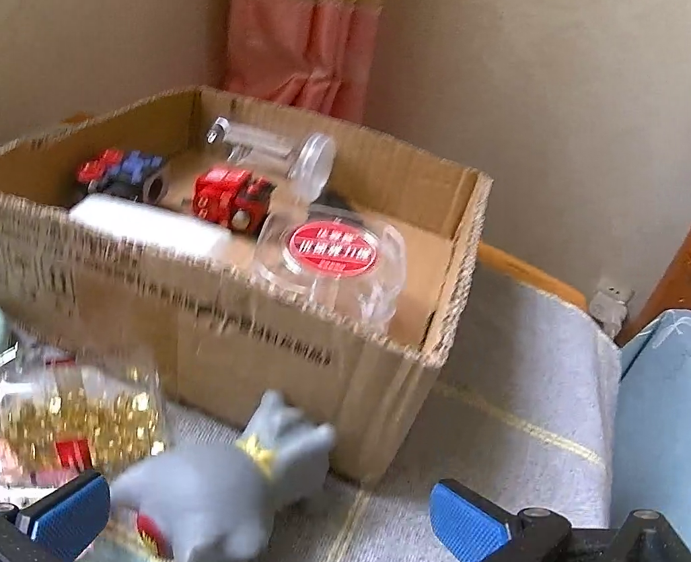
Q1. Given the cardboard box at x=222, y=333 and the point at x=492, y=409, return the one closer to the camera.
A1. cardboard box at x=222, y=333

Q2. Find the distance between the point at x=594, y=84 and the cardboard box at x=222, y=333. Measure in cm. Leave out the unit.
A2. 96.3

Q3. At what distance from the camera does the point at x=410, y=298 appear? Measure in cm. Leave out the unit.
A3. 31.2

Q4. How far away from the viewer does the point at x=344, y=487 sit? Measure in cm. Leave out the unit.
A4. 20.5

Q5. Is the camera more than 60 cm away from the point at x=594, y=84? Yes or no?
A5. Yes.

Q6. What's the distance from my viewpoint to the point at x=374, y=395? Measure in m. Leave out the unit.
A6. 0.174

